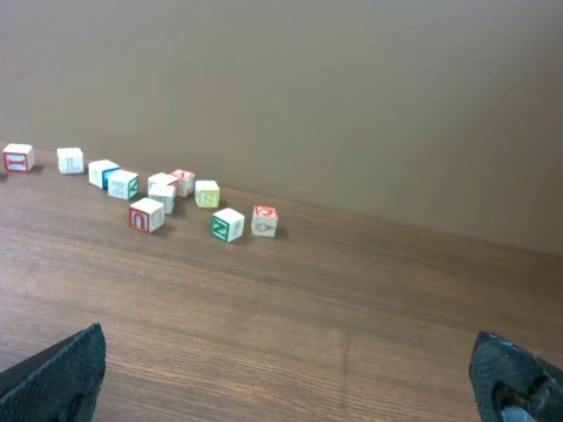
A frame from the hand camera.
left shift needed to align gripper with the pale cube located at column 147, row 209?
yep

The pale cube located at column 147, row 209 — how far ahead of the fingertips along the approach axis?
0.340 meters

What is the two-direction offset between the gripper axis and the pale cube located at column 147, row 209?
left 0.171 meters and down 0.117 meters

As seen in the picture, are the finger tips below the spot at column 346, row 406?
nope

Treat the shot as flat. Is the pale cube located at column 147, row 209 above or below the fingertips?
above

